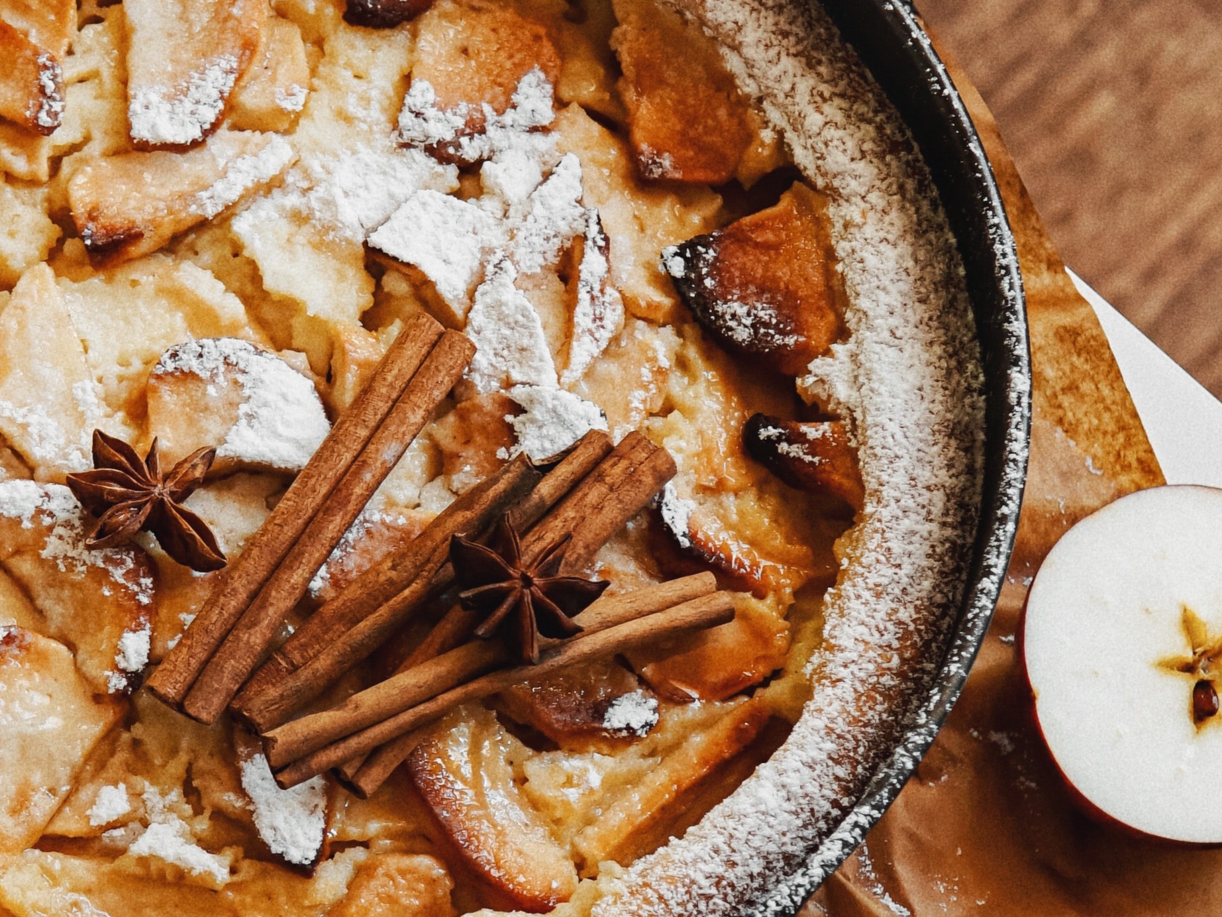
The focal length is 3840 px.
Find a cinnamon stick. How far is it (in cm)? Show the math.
Position in the image: (489, 660)
Opposite edges: (271, 755), (724, 592)
Span in the image = √((724 - 271)² + (755 - 592)²) = 481 px
Actual span ≈ 8.2 cm
Depth = focal length × actual span / span in the image = 3840 × 8.2 / 481 = 65.5 cm
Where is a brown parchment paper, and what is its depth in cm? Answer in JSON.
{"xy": [942, 894], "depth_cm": 69.4}
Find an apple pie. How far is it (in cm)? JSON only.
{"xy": [279, 425], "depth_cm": 66.9}
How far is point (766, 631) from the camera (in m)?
0.67
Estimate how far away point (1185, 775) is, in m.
0.68
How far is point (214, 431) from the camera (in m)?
0.67
